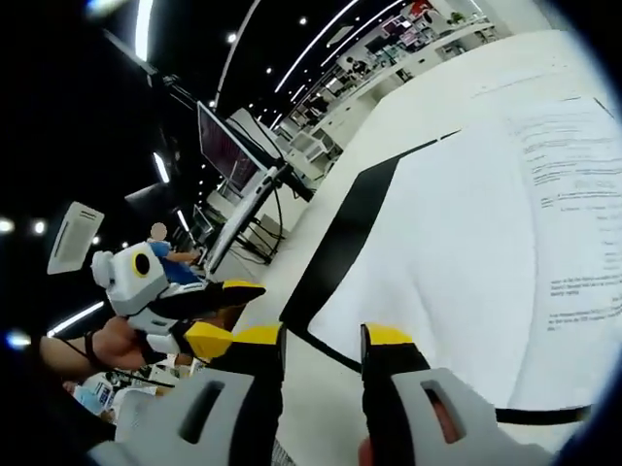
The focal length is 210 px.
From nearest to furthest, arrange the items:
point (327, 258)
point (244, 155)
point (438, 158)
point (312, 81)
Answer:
point (438, 158) < point (327, 258) < point (244, 155) < point (312, 81)

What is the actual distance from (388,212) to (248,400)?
0.245 metres

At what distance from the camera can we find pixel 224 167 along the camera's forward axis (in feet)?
1.889

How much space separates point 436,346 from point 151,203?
1.796 meters

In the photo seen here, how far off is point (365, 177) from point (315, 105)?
16.456 ft

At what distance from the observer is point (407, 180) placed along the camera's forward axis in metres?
0.255

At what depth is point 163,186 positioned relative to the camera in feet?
4.338

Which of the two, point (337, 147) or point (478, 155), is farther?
point (337, 147)

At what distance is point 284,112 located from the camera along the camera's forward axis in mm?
4706

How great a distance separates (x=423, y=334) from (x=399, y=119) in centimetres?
51.0

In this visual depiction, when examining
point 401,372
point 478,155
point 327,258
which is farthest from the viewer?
point 327,258

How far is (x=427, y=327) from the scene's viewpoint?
11.7 cm

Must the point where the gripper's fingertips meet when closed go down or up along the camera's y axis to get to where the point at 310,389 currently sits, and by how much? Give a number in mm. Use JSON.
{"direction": "down", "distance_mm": 85}

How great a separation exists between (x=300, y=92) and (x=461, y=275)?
5.869 m

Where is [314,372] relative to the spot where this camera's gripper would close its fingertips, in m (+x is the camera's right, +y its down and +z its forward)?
(-0.008, 0.072, 0.046)

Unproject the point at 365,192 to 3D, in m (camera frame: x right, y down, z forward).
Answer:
(0.079, -0.075, 0.332)

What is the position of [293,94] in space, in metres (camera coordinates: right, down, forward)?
(-0.686, -3.803, 4.485)

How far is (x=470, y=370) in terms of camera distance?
0.073 m

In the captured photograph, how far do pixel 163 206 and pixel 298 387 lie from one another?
174.2 cm

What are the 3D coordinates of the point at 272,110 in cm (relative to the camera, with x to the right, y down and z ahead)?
(-123.1, -339.8, 463.0)

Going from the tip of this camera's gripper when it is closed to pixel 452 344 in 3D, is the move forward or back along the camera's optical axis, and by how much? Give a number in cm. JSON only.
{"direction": "back", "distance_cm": 3.1}

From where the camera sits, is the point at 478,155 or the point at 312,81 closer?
the point at 478,155

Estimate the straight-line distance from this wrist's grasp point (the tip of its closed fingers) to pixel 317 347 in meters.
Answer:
0.087

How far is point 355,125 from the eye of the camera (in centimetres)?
229.6

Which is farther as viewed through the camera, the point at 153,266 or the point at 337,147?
the point at 337,147

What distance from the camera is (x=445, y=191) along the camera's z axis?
0.596 feet

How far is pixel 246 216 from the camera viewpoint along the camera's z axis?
1.346ft
